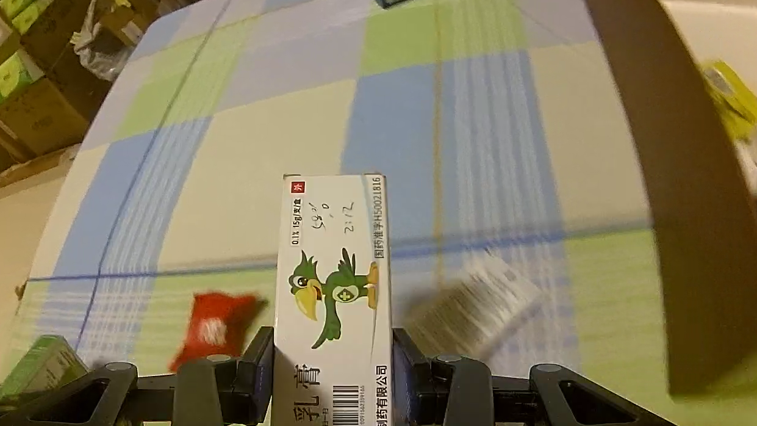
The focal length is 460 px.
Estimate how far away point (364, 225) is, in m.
0.146
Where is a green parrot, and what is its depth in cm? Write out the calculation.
Pixel: (341, 287)
Edge pixels: (297, 304), (378, 273)
Span in the image = √((378 − 297)² + (304 − 273)²) = 87 px
Real span ≈ 2.6 cm
Depth = focal length × real span ÷ span in the image = 460 × 2.6 ÷ 87 = 13.7 cm
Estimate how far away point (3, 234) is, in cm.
106.8
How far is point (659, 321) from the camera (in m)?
0.193
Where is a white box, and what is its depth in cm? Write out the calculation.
Pixel: (331, 381)
Edge pixels: (275, 320), (390, 320)
Span in the image = 390 − 275 = 115 px
Real span ≈ 3.4 cm
Depth = focal length × real span ÷ span in the image = 460 × 3.4 ÷ 115 = 13.6 cm
